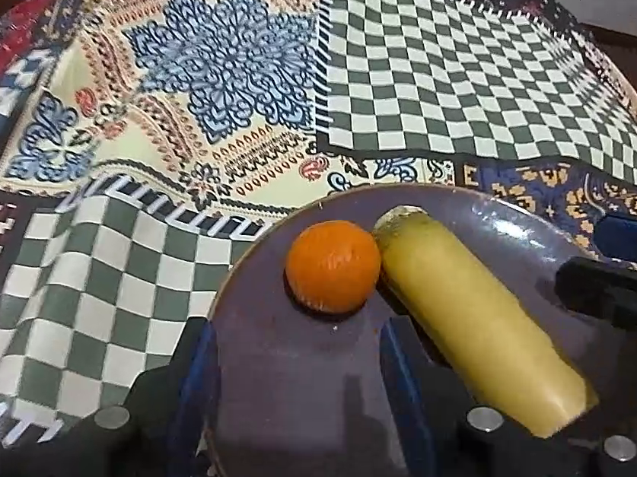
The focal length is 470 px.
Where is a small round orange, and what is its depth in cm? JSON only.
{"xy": [331, 264], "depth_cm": 17.3}
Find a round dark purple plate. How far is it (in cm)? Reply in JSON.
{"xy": [512, 215], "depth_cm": 21.8}
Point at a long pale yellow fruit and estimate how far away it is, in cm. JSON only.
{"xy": [482, 320], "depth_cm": 16.0}
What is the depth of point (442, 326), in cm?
16.8
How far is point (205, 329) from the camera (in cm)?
11.0
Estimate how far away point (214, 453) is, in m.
0.13
